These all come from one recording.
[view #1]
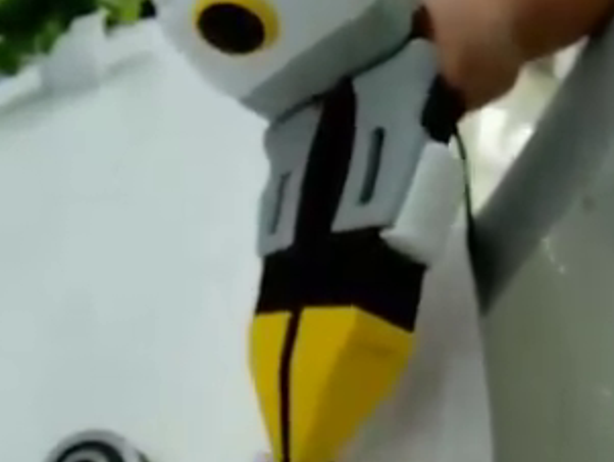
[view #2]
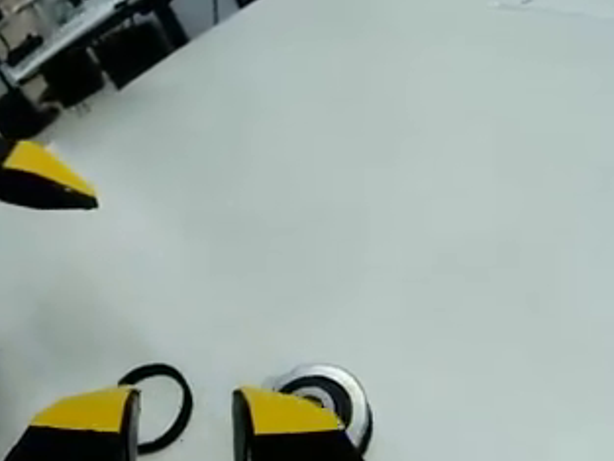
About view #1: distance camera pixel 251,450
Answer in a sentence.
The z-distance from the camera to pixel 251,450 is 14.7 cm.
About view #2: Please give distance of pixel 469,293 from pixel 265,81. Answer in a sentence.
The real-world distance between pixel 469,293 and pixel 265,81 is approximately 29.9 cm.
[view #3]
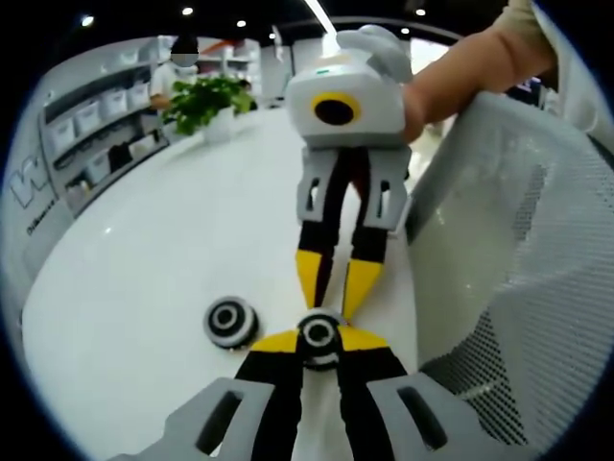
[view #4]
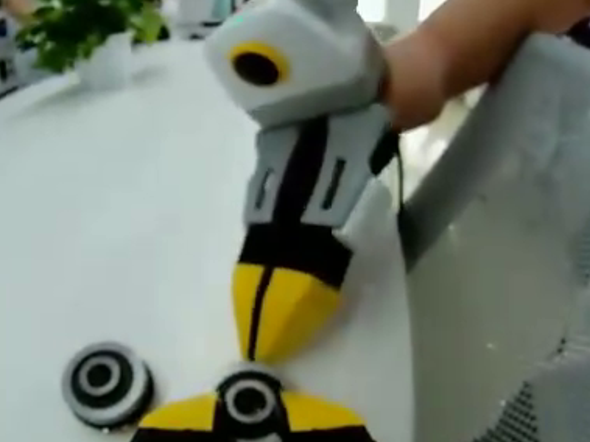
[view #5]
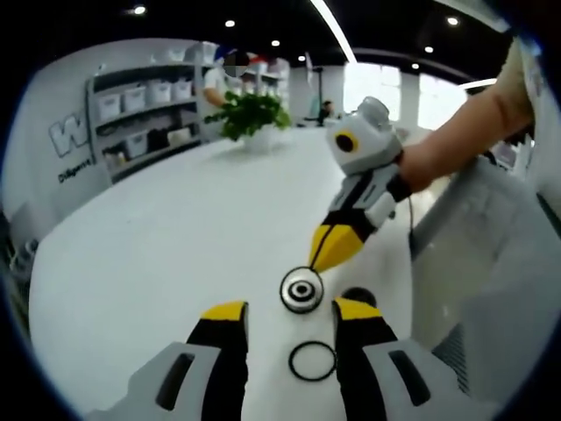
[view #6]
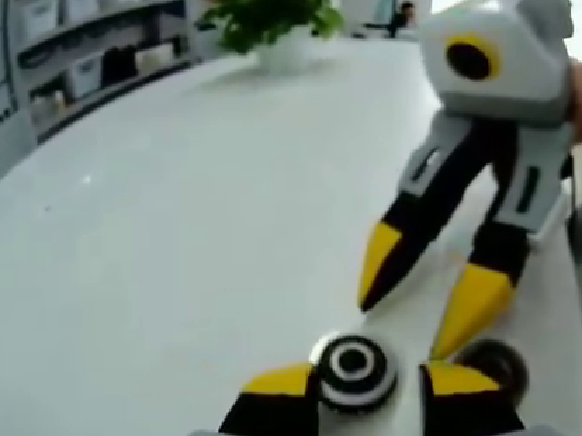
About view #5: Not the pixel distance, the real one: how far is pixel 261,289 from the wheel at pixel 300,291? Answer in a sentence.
The segment joining pixel 261,289 and the wheel at pixel 300,291 has a length of 5.3 cm.
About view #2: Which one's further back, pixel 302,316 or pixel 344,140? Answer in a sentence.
Ranking pixel 302,316 and pixel 344,140 by depth, the farther comes out as pixel 344,140.
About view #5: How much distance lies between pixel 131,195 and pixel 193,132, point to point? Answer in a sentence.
The straight-line distance between pixel 131,195 and pixel 193,132 is 227.9 cm.
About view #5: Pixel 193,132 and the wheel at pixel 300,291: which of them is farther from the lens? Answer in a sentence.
As for pixel 193,132 and the wheel at pixel 300,291, the farther away is pixel 193,132.
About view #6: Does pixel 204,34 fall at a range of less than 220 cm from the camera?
Yes
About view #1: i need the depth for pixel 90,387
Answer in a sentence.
The camera sees pixel 90,387 at a depth of 17.0 cm.
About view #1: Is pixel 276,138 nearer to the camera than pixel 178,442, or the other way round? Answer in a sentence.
Between pixel 276,138 and pixel 178,442, the nearer to the camera turns out to be pixel 178,442.
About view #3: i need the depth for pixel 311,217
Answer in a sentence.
Pixel 311,217 sits 15.0 cm from the camera.
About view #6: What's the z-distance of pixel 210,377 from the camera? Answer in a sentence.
Along the camera's viewing axis, pixel 210,377 is 14.5 cm out.
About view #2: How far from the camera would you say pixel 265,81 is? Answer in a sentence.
Looking through the camera, pixel 265,81 is about 39.3 cm away.
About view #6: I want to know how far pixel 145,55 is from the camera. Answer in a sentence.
The picture puts pixel 145,55 at a depth of 184.9 cm.
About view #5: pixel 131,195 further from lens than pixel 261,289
Yes
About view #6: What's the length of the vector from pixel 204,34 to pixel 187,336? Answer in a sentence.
Going straight from pixel 204,34 to pixel 187,336 covers 146.1 cm.
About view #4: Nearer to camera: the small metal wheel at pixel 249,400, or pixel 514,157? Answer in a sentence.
Between the small metal wheel at pixel 249,400 and pixel 514,157, the one that comes first in depth is the small metal wheel at pixel 249,400.
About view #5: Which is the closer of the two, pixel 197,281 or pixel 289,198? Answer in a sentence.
Depth-wise, of pixel 197,281 and pixel 289,198, the nearer is pixel 197,281.
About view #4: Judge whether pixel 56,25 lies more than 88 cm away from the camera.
No
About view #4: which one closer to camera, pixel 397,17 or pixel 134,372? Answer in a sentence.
Between pixel 397,17 and pixel 134,372, the one that comes first in depth is pixel 134,372.
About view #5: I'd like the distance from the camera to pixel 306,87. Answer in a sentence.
The camera's distance to pixel 306,87 comes out to 415.7 cm.
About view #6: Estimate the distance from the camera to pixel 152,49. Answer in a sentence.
Looking through the camera, pixel 152,49 is about 188.9 cm away.
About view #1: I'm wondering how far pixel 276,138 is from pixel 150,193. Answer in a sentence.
Measured point to point, pixel 150,193 and pixel 276,138 are 17.5 cm apart.
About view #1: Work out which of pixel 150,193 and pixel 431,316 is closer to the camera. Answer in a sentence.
Of pixel 150,193 and pixel 431,316, the one in front from the camera's view is pixel 431,316.
